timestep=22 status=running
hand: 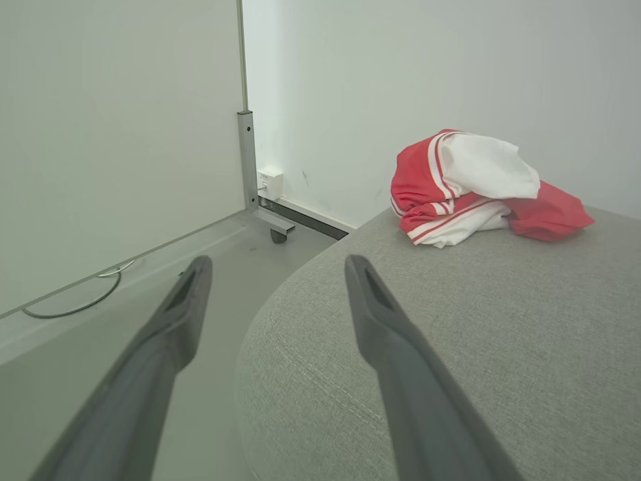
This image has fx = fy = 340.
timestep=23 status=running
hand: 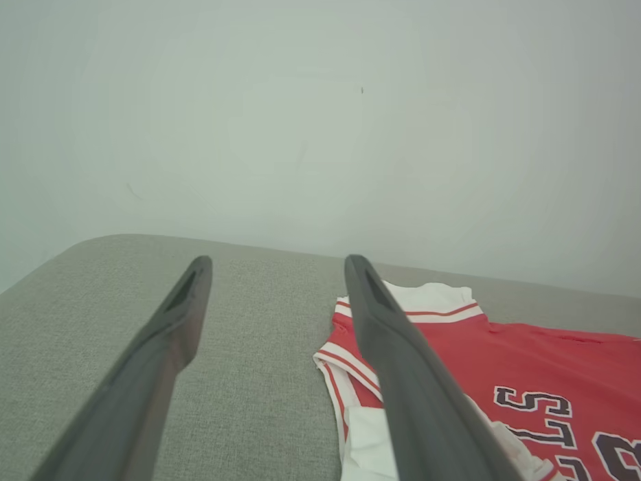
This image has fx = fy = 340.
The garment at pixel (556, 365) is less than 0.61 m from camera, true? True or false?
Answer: True
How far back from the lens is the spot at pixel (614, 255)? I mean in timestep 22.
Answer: About 0.371 m.
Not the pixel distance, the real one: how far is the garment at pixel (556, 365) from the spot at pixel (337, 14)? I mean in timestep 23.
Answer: It's about 0.569 m.
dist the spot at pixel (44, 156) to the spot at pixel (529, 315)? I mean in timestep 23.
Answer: About 0.841 m apart.
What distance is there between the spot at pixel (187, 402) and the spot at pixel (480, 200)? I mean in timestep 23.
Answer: Roughly 0.641 m.
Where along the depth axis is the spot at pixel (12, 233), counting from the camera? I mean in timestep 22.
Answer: Roughly 0.552 m.
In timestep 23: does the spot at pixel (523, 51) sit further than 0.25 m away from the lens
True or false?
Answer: True
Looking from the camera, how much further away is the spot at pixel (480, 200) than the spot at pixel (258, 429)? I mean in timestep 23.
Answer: 0.460 m farther.
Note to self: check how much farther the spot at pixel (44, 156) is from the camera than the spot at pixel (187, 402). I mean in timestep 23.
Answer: Around 0.337 m deeper.
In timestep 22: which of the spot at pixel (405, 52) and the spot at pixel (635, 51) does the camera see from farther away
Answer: The spot at pixel (405, 52) lies farther out.
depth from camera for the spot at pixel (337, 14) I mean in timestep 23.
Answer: The camera is 0.554 m from the spot at pixel (337, 14).
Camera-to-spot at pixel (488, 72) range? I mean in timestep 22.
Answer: Maybe 0.690 m.
